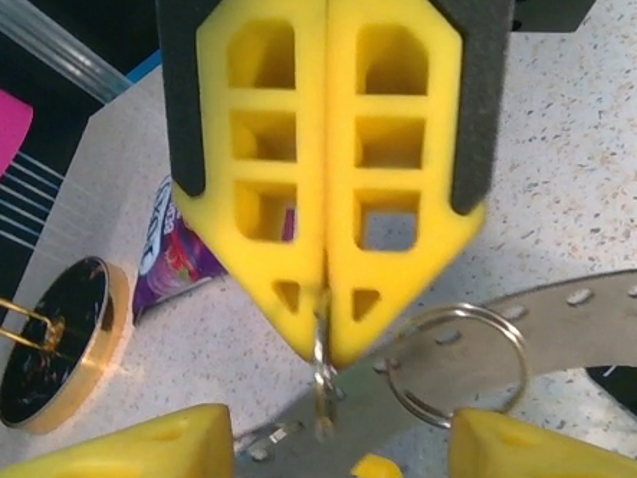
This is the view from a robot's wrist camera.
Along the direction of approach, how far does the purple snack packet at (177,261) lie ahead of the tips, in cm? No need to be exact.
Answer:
27 centimetres
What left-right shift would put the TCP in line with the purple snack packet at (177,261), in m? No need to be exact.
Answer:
0.11 metres to the left
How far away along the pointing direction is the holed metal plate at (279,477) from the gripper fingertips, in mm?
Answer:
13 millimetres
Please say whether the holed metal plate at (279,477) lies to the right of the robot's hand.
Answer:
nope
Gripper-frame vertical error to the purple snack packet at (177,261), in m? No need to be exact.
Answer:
0.12 metres down
